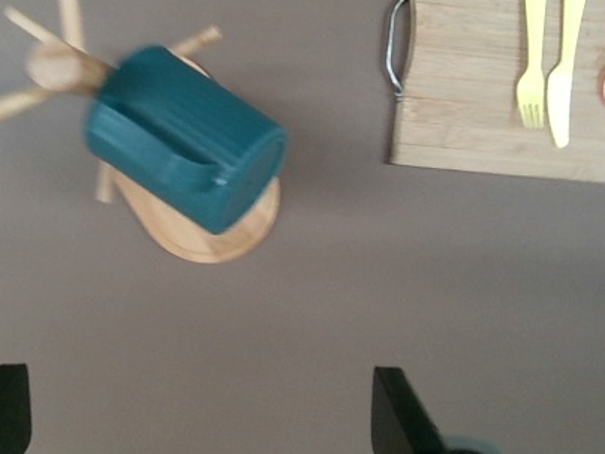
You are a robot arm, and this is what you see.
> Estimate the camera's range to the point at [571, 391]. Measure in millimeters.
657 millimeters
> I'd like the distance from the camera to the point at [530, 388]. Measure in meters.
0.65 meters
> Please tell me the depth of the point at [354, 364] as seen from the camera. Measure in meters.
0.62 meters
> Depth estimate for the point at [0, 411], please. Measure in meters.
0.13 meters
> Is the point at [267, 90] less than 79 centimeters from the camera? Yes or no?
yes
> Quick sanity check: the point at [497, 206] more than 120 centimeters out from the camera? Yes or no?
no
